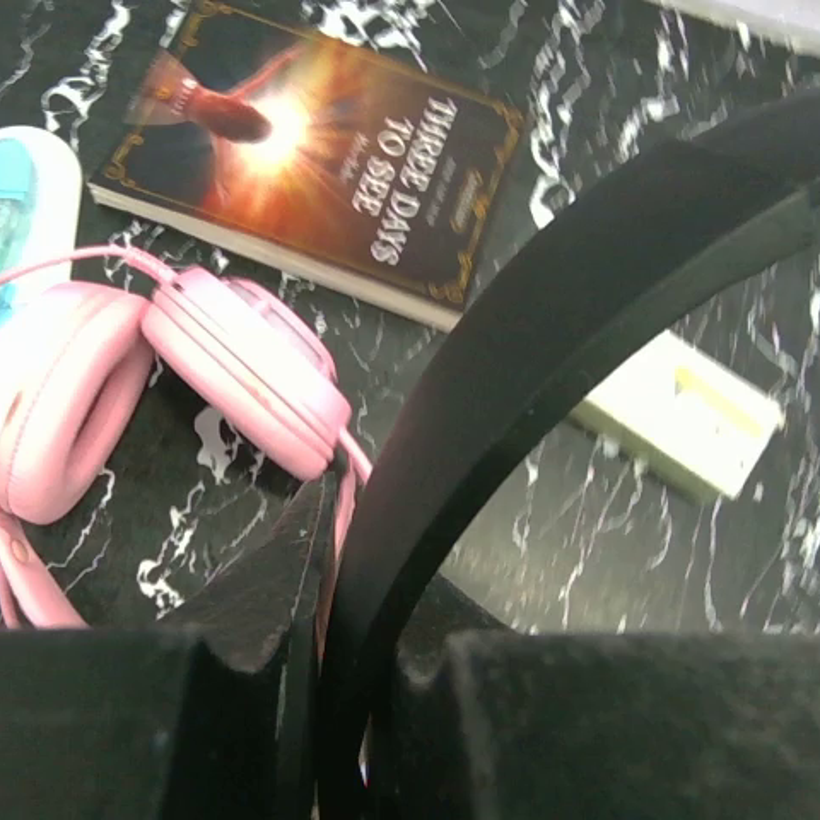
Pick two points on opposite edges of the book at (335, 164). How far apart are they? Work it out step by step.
Real size ≈ 20.5 cm
Edge pixels: (137, 91), (487, 220)
Apparent size = √((487 − 137)² + (220 − 91)²) = 373 px
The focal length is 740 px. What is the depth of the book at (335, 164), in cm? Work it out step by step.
Depth = focal length × real size ÷ apparent size = 740 × 20.5 ÷ 373 = 40.7 cm
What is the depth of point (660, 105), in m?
0.442
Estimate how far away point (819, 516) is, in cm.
38.9
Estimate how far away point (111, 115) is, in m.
0.413
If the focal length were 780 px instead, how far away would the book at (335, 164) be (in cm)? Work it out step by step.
Depth = focal length × real size ÷ apparent size = 780 × 20.5 ÷ 373 = 42.9 cm
